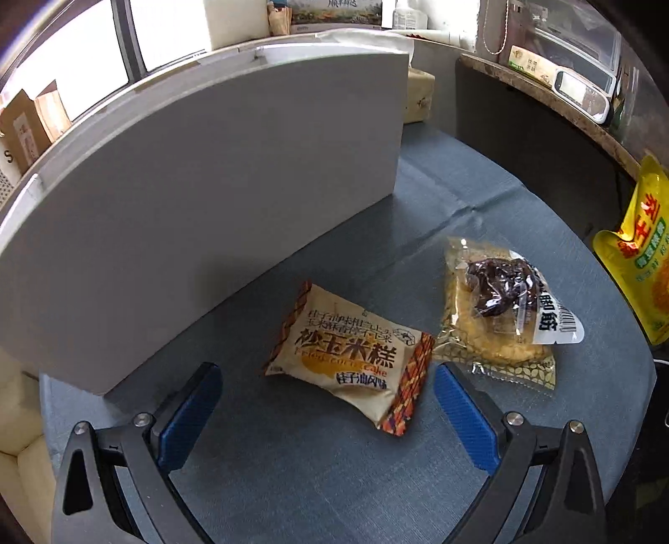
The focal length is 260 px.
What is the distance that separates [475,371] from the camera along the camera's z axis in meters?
0.12

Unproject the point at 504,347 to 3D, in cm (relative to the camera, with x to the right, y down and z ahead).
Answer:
(9.6, 3.2, 11.5)

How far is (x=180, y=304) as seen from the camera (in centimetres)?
12.8

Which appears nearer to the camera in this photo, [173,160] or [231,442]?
[173,160]

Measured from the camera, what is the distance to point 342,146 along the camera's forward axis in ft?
0.43

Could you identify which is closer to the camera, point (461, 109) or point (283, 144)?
point (283, 144)

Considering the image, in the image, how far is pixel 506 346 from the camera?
115mm

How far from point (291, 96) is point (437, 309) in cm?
14.0

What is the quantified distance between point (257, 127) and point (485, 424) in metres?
0.14

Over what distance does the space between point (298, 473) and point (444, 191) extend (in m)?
0.24

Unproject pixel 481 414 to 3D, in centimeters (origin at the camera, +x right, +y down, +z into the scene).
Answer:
(5.0, 4.1, 6.7)

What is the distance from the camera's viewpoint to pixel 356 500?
95mm

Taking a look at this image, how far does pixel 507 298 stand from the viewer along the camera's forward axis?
119mm

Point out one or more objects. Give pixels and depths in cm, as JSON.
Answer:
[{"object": "dark snack", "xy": [502, 319], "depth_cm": 12.0}, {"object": "beige corn-cake packet", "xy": [350, 355], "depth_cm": 11.6}]

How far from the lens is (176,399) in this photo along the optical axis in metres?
0.07

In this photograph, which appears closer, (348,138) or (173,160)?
(173,160)

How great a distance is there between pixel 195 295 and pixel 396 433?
0.13m

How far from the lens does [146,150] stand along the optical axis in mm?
64
